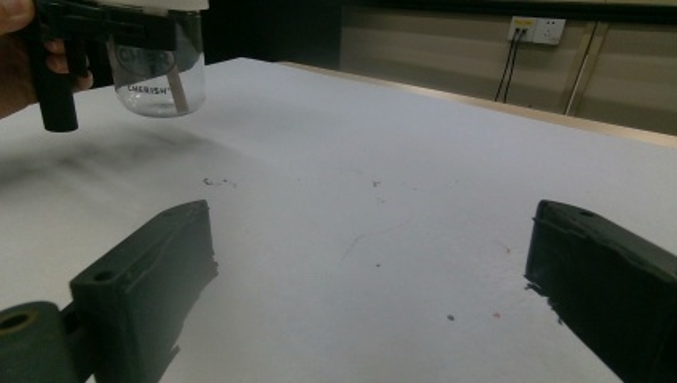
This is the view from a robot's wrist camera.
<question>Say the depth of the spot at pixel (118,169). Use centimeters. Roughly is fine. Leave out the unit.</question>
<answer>29</answer>
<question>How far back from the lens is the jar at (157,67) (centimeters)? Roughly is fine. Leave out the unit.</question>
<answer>27</answer>
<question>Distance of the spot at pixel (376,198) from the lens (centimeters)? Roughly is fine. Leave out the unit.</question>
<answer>25</answer>
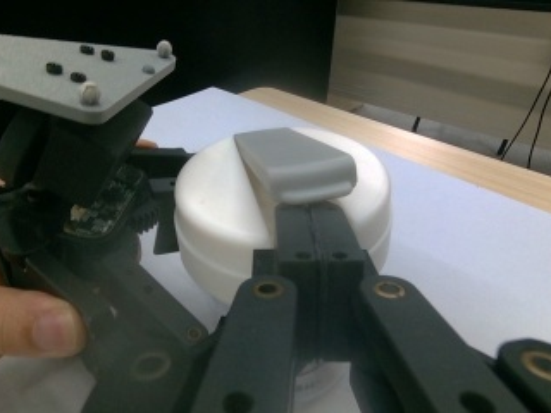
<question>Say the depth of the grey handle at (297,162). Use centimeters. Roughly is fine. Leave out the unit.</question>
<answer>10</answer>
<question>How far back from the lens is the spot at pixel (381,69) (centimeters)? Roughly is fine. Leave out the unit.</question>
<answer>149</answer>
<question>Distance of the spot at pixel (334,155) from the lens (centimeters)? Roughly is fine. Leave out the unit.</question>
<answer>10</answer>
